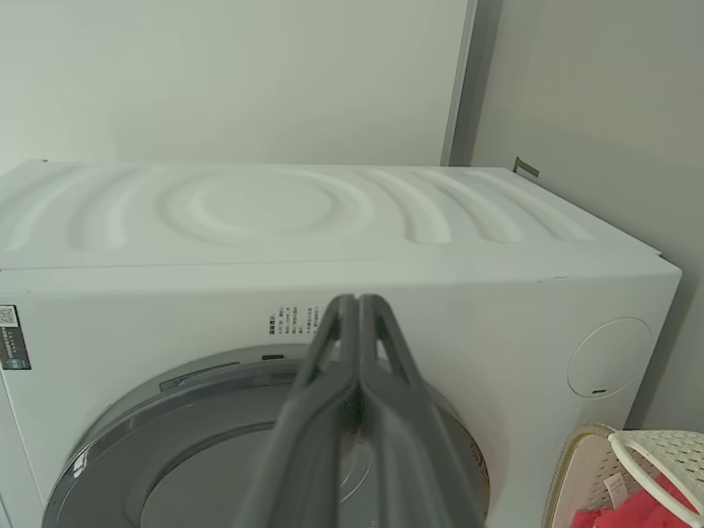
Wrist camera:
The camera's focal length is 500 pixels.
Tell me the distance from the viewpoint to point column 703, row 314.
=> approximately 405 mm
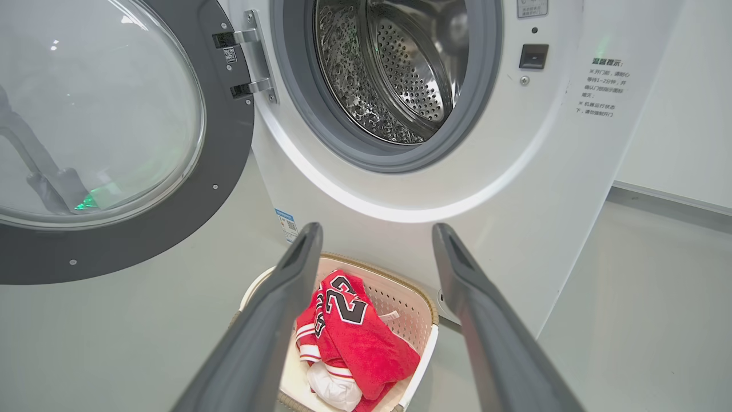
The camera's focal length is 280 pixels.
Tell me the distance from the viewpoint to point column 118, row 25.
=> approximately 292 mm
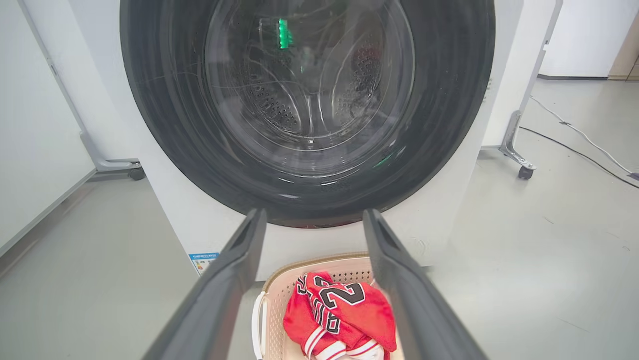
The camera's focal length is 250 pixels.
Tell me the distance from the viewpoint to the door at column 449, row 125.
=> approximately 349 mm
